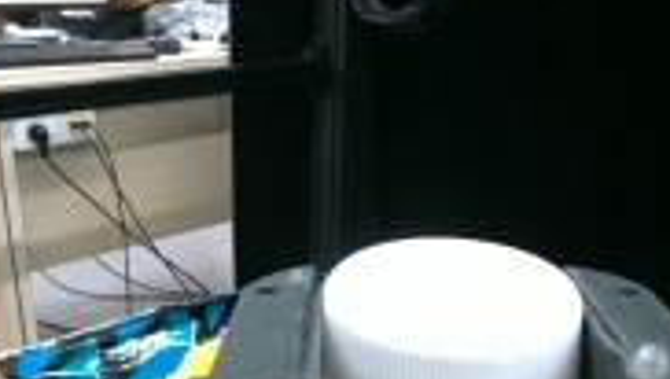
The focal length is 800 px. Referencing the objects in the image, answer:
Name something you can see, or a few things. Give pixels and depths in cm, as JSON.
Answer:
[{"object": "white cap", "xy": [447, 336], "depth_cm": 7.9}]

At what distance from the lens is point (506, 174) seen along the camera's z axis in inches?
53.66

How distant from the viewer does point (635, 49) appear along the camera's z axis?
3.877ft

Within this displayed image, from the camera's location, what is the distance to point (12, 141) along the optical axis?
5.147 feet

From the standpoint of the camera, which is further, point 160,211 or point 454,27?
point 160,211

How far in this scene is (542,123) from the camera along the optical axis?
1.300m

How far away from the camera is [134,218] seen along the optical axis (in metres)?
1.773

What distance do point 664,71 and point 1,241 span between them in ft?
4.091

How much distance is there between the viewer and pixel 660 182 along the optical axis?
1186 mm

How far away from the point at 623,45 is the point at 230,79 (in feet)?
2.036

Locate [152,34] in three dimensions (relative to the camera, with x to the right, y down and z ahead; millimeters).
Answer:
(-432, -364, 1983)

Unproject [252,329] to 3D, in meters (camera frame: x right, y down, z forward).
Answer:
(-0.009, 0.015, 0.087)

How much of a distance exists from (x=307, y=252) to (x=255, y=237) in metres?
0.112

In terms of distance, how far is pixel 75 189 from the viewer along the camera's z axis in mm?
1660

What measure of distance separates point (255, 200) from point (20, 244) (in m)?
0.494

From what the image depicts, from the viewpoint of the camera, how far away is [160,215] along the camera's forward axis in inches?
71.87

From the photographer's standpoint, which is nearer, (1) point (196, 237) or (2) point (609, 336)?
(2) point (609, 336)

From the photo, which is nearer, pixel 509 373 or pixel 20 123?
pixel 509 373
